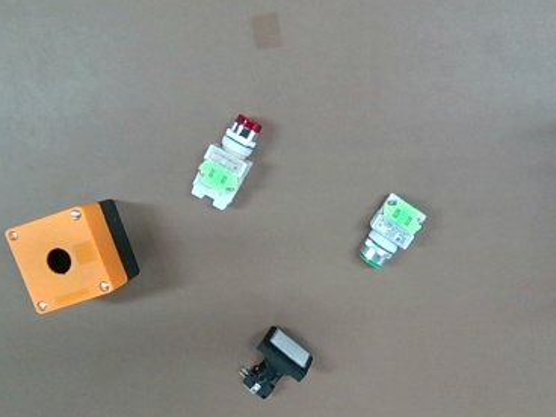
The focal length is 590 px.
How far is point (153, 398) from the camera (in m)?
0.575
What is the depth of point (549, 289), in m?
0.545
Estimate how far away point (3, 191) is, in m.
0.546
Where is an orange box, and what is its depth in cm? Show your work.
Pixel: (74, 259)
Opposite edges: (59, 213), (87, 298)
Size in pixels = √((87 - 59)² + (298 - 213)²) = 89 px
Actual size ≈ 7.4 cm
Depth = focal length × actual size / size in pixels = 590 × 7.4 / 89 = 49.1 cm
